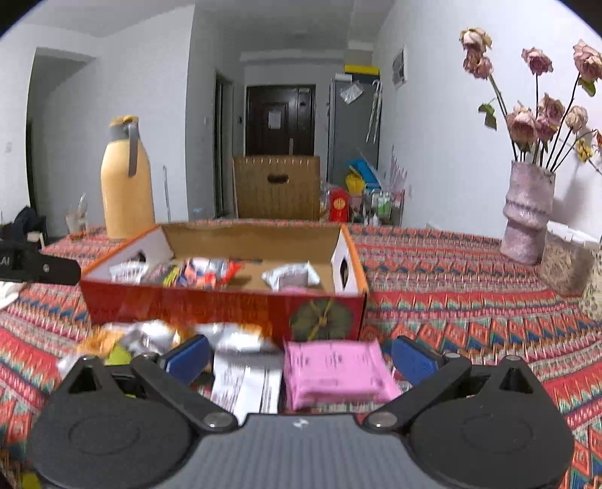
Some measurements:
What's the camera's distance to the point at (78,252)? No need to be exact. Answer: Around 51cm.
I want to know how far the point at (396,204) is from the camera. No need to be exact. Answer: Around 200cm.
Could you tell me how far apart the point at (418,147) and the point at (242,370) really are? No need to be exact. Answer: Around 185cm.
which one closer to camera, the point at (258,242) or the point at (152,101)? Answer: The point at (258,242).
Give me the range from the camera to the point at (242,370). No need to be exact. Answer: Around 23cm.
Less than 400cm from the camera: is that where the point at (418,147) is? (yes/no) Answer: Yes.
